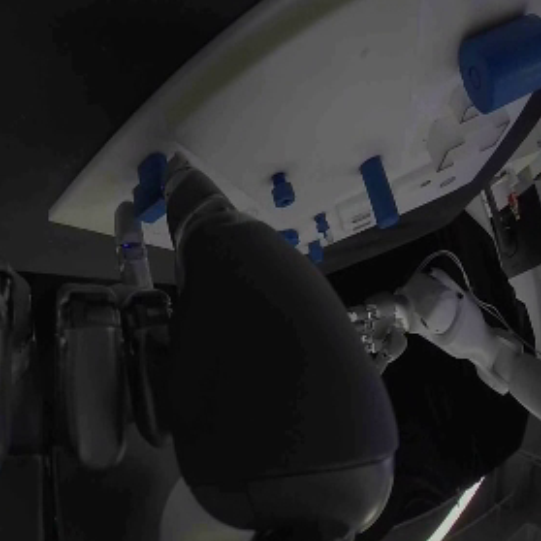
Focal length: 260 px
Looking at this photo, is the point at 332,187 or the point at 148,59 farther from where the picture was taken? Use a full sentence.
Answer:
Comparing the point at 332,187 with the point at 148,59, the object at greater depth is the point at 332,187.
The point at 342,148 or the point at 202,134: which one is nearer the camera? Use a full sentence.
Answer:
The nearer to the camera, of the point at 342,148 and the point at 202,134, is the point at 202,134.
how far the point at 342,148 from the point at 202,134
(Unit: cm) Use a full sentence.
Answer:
The point at 202,134 lies at a distance from the point at 342,148 of about 8.8 cm.
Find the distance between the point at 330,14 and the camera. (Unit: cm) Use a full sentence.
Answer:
In camera coordinates, the point at 330,14 has a depth of 7.3 cm.
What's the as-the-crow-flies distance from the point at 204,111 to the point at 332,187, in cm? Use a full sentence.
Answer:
The point at 332,187 lies at a distance from the point at 204,111 of about 13.0 cm.
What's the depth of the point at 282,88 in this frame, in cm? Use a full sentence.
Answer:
Measured from the camera, the point at 282,88 is 9.5 cm away.
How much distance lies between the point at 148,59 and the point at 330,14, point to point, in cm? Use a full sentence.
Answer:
The distance from the point at 148,59 to the point at 330,14 is 7.0 cm.
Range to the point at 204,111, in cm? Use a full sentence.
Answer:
From the lens, the point at 204,111 is about 9.1 cm away.
